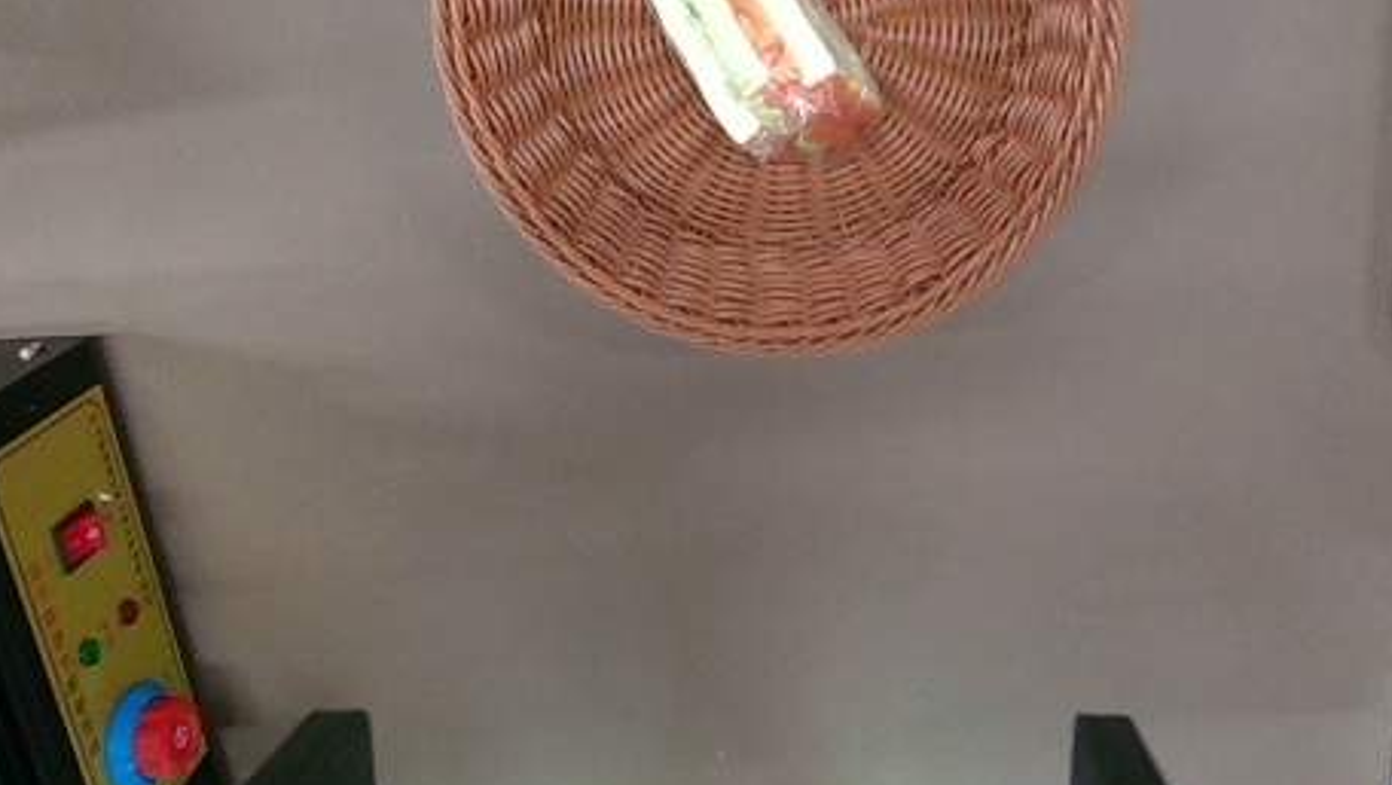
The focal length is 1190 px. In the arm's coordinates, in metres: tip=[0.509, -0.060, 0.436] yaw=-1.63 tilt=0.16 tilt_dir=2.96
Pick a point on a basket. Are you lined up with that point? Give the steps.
Basket: at (569, 187)
Where the gripper would land: (804, 175)
Offset right in the image ≈ -0.108 m
Offset up in the image ≈ -0.001 m
Image right, in the arm's axes = (cos(yaw), sin(yaw)) = (cos(-1.63), sin(-1.63)) = (-0.059, -0.998)
Image up, in the arm's axes = (-sin(yaw), cos(yaw)) = (0.998, -0.059)
Move = offset right × image right + offset up × image up = -0.108 × (-0.059, -0.998) + (-0.001) × (0.998, -0.059) = (0.005, 0.108) m
Goal = tip + move = (0.509, -0.060) + (0.005, 0.108) = (0.514, 0.048) m
Distance to move = √(0.005² + 0.108²) = 0.108 m
Lined up (within 0.02 m)? 0.108 ≥ 0.02, so no
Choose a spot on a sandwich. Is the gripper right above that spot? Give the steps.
Sandwich: at (746, 4)
Where the gripper would land: (804, 175)
Offset right in the image ≈ -0.019 m
Offset up in the image ≈ 0.082 m
Image right, in the arm's axes = (cos(yaw), sin(yaw)) = (cos(-1.63), sin(-1.63)) = (-0.059, -0.998)
Image up, in the arm's axes = (-sin(yaw), cos(yaw)) = (0.998, -0.059)
Move = offset right × image right + offset up × image up = -0.019 × (-0.059, -0.998) + 0.082 × (0.998, -0.059) = (0.083, 0.014) m
Goal = tip + move = (0.509, -0.060) + (0.083, 0.014) = (0.592, -0.046) m
Distance to move = √(0.083² + 0.014²) = 0.084 m
Lined up (within 0.02 m)? 0.084 ≥ 0.02, so no
